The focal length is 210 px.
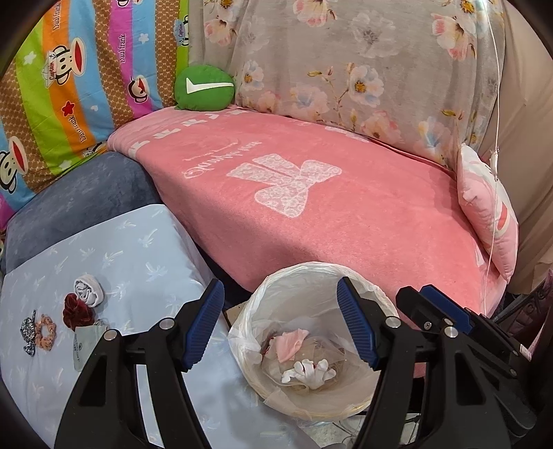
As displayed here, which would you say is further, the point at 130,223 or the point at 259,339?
the point at 130,223

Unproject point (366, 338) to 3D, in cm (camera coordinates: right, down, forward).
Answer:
(3.6, 4.8, 7.6)

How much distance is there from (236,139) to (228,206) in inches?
14.17

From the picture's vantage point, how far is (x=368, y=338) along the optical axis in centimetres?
7.4

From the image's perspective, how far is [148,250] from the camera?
35.5 cm

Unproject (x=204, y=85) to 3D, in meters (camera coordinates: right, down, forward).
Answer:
(-0.415, -0.758, 0.910)

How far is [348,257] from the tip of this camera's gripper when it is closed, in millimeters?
244

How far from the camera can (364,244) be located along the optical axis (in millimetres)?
370

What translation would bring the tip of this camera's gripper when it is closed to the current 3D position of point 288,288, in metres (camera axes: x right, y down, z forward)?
(0.012, 0.073, 0.230)

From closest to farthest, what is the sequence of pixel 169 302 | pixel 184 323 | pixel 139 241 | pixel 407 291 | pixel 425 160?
pixel 184 323 < pixel 407 291 < pixel 169 302 < pixel 139 241 < pixel 425 160

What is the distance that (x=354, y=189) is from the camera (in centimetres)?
50.1

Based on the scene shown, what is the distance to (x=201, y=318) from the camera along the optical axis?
8.6 centimetres

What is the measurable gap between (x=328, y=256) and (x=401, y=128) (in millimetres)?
682

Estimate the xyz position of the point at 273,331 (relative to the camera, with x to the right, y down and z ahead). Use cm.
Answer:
(-1.7, 23.0, 42.5)

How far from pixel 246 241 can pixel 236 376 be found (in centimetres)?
27.4

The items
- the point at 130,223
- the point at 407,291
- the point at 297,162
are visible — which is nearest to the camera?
the point at 407,291

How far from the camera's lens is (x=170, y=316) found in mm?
270

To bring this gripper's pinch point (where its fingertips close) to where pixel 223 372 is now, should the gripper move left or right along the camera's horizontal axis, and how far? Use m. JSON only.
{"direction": "left", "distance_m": 0.076}

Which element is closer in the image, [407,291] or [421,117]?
[407,291]

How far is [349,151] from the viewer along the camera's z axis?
2.212ft

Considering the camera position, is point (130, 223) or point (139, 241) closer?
point (139, 241)

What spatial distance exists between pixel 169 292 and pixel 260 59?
1034 mm

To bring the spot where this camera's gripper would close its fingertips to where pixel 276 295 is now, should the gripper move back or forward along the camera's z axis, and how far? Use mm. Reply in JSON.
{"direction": "forward", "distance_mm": 225}

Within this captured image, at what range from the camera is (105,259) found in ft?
1.040

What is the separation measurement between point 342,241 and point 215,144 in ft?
1.666

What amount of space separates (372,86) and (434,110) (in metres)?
0.261

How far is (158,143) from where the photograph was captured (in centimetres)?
62.3
